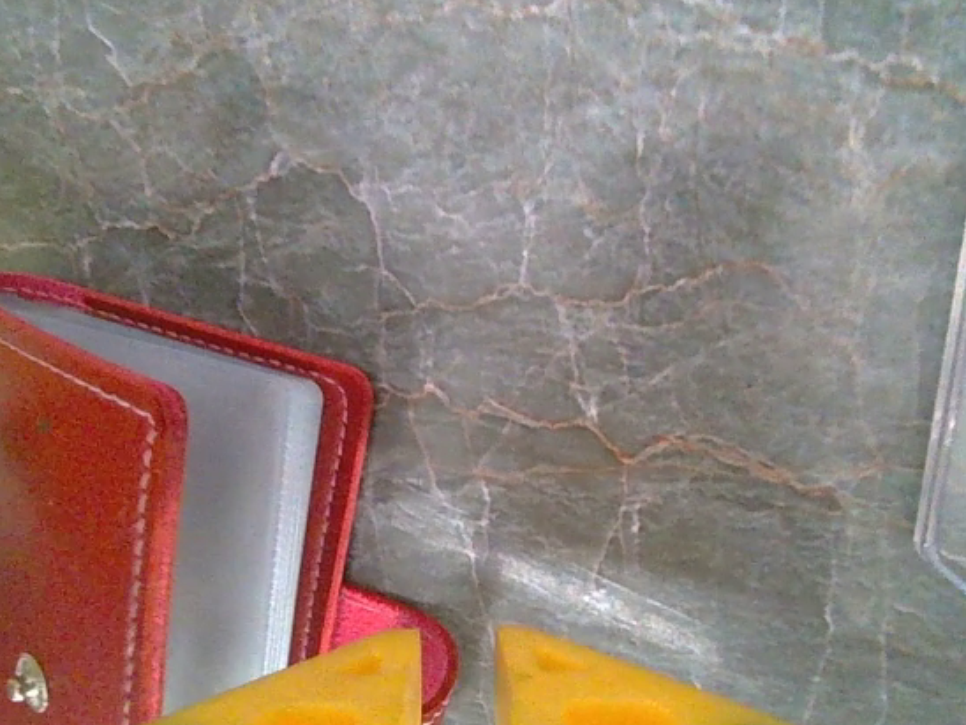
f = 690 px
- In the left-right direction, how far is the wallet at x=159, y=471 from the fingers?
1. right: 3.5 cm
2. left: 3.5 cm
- 2.
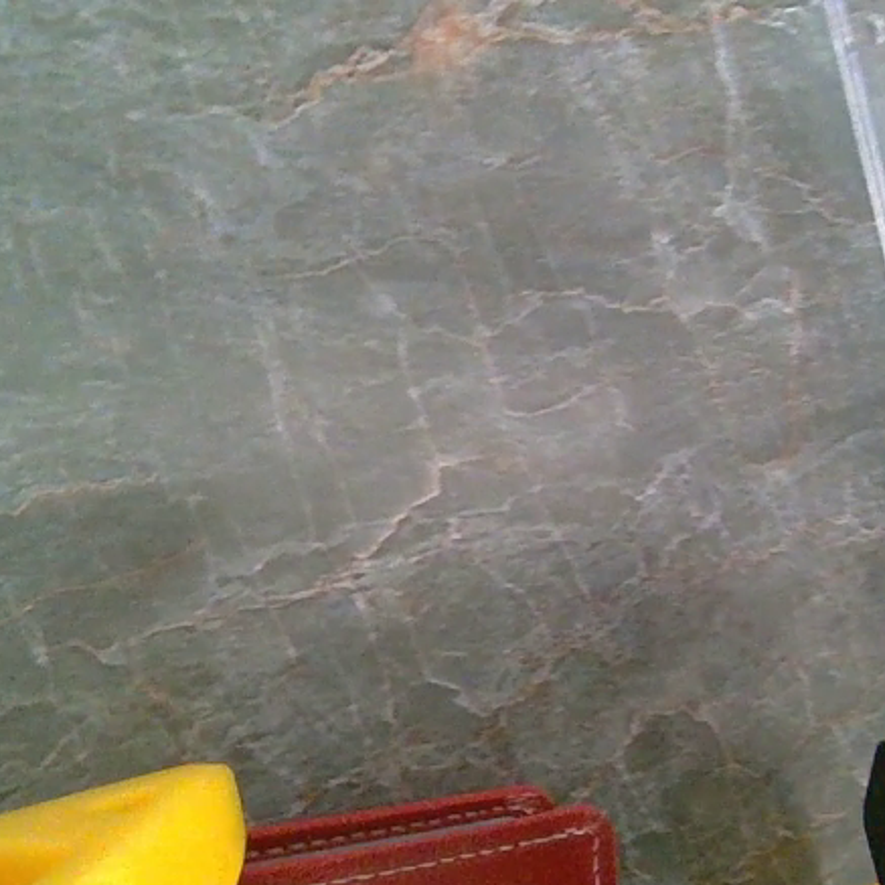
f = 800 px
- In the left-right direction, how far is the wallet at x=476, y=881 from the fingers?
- Left: 1.0 cm.
